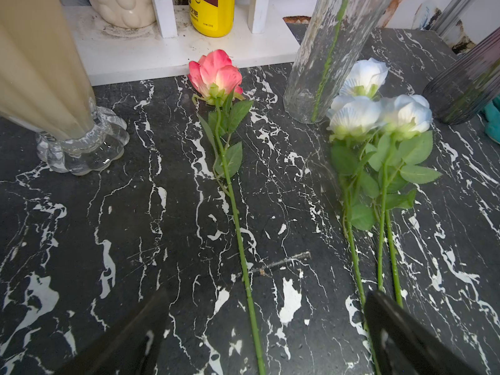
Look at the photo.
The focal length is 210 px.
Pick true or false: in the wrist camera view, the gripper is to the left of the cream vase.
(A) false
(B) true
A
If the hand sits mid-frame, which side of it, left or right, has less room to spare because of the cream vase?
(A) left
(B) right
A
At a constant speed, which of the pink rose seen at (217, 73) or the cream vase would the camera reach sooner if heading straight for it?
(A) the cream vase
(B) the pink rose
A
